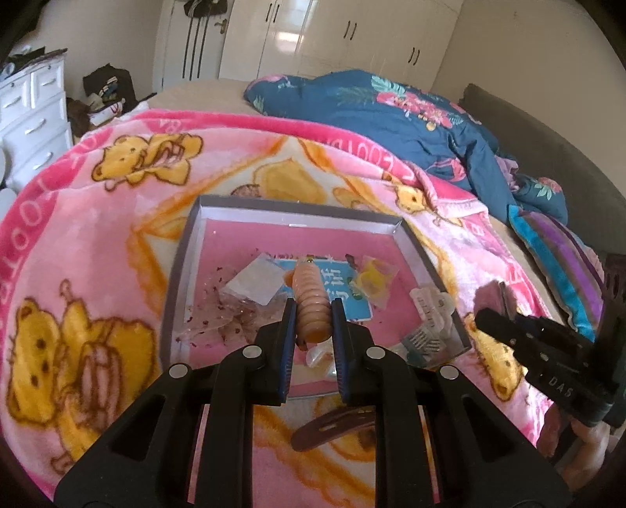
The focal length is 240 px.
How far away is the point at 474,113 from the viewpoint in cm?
144.5

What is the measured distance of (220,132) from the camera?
17.14 inches

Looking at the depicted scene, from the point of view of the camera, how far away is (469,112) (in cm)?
150.0

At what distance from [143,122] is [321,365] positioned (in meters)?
0.56

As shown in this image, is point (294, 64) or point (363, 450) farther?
point (294, 64)

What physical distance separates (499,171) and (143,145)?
0.94 meters

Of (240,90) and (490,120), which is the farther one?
(490,120)

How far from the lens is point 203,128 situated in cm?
45.8

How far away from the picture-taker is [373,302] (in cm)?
25.3

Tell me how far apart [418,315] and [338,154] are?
1.173 ft

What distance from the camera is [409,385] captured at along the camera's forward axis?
0.06 m

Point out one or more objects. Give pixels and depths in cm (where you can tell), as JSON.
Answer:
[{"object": "clear packet", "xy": [258, 283]}, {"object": "blue card", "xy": [344, 289], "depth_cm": 27.1}, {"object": "speckled clip", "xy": [219, 317], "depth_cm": 17.8}, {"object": "peach spiral hair tie", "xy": [311, 309]}, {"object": "pink bear blanket", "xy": [98, 242]}, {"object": "brown snap clip", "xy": [333, 426], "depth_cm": 15.1}]

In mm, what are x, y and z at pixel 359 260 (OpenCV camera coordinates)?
(61, 15, 316)

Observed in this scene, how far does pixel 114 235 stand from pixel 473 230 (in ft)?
2.27

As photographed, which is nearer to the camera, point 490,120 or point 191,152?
point 191,152

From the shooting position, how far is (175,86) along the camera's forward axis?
2.825ft

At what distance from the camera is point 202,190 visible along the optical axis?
1.080ft

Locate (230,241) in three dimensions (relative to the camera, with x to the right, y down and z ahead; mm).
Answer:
(-99, -9, 279)
